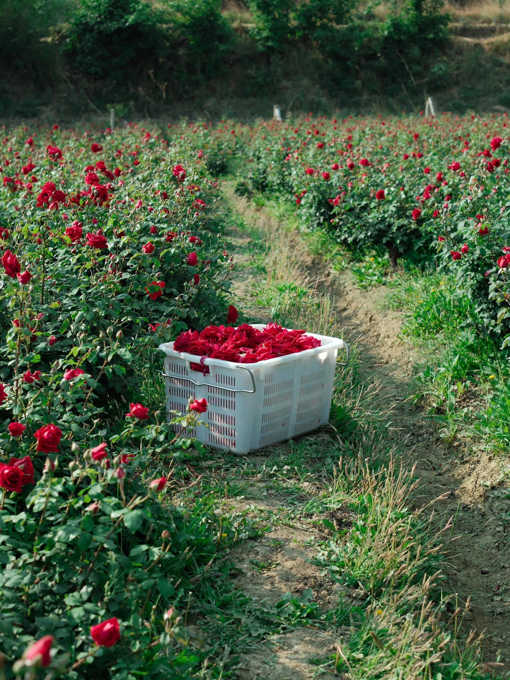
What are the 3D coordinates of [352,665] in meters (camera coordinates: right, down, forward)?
(0.31, 1.03, 2.02)

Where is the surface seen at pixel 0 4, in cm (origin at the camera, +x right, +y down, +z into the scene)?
(-950, -1251, 2389)

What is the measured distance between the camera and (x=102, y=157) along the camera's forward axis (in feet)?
23.9

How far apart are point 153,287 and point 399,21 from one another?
29270mm

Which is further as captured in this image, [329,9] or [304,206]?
[329,9]

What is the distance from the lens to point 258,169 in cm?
995

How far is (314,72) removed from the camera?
28.2 metres

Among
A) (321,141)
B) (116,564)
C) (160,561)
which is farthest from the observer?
(321,141)

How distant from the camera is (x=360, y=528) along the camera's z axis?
264cm

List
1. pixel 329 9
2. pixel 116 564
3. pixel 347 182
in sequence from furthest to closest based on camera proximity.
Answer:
pixel 329 9 > pixel 347 182 > pixel 116 564

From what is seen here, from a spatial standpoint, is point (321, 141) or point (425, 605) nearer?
point (425, 605)

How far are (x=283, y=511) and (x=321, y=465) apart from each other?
1.68 feet

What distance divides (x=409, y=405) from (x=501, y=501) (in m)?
1.11

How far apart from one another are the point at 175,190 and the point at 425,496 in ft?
9.58

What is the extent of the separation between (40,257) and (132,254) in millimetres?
550

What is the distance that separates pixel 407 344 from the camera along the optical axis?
16.6ft

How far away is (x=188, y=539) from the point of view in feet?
7.68

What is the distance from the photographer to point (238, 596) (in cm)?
226

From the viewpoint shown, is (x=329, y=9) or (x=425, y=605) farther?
(x=329, y=9)

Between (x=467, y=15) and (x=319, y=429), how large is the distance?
3313 cm

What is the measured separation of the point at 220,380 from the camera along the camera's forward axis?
3.04m

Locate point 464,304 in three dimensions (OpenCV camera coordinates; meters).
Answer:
(1.58, -0.27, 4.81)

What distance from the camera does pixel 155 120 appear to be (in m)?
23.1
